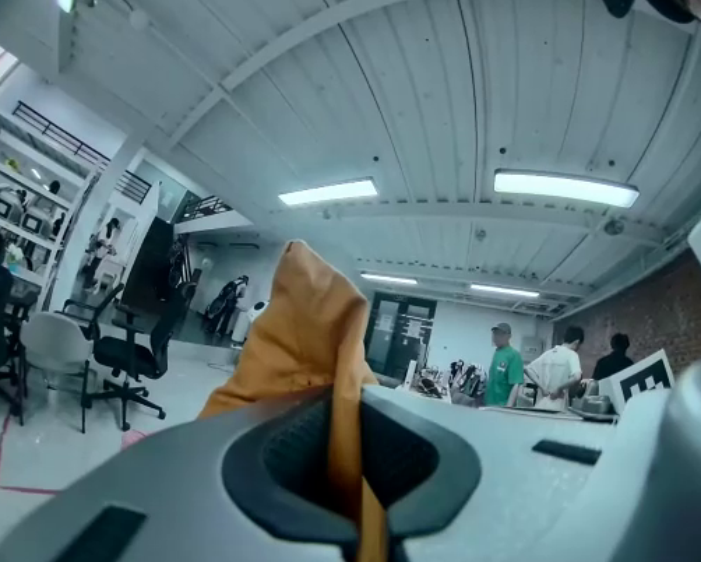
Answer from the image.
[request] how far apart pixel 173,199 and pixel 277,108
A. 8.17 meters B. 14.21 meters C. 4.70 meters
[reply] A
[request] how far away is pixel 415,326 from the camera in this shot
A. 56.80 meters B. 11.86 meters C. 25.95 meters D. 5.42 meters
[reply] D
[request] Which object lies further away from the lens, pixel 201,168 or pixel 173,199?
A. pixel 201,168 B. pixel 173,199
[reply] B
[request] Compared with pixel 306,199, is pixel 330,246 farther from the camera?
A. Yes B. No
[reply] A
[request] Looking at this photo, what's the depth of pixel 441,140?
A. 3.11 meters B. 1.54 meters
[reply] B
[request] Estimate the distance between the camera and pixel 277,108.
A. 1.56 meters B. 0.70 meters C. 1.04 meters D. 0.47 meters
[reply] A
[request] Estimate, in the real 3D scene, the distance from pixel 441,140 to pixel 306,199.
A. 2.77 meters B. 5.29 meters C. 1.46 meters
[reply] C
